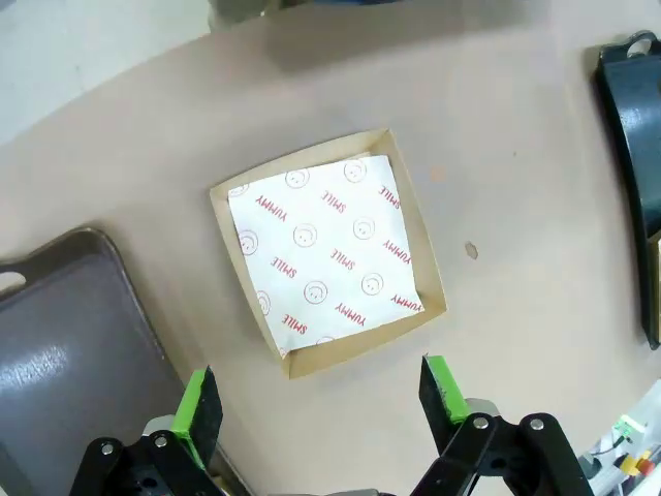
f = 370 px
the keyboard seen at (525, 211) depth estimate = Keyboard not visible
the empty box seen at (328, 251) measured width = 13.5 cm
